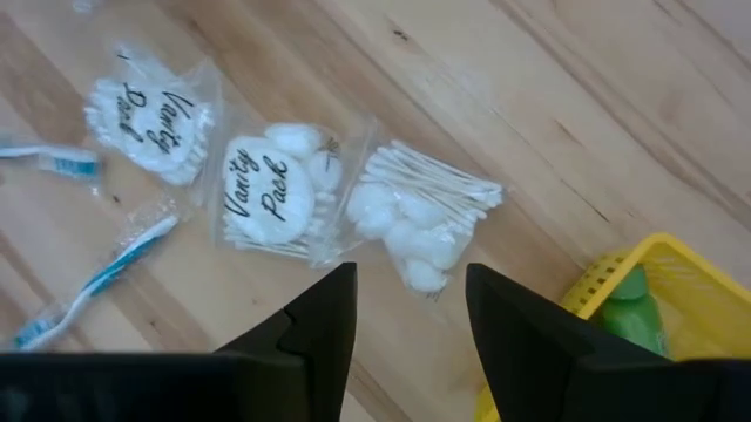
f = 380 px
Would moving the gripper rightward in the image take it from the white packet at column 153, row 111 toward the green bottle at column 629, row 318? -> Yes
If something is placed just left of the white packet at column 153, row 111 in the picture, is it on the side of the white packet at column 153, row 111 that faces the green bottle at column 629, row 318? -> No
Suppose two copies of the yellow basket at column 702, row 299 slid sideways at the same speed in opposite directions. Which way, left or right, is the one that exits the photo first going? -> Right
